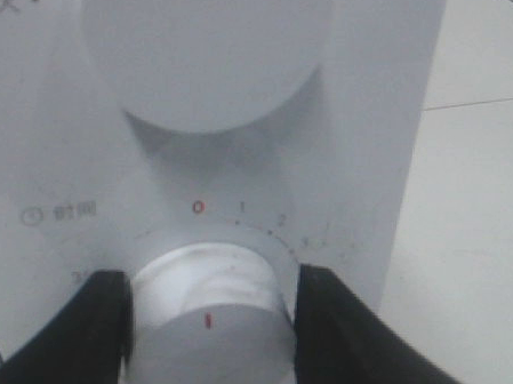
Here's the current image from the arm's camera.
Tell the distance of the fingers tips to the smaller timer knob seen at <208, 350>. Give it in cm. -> 0.8 cm
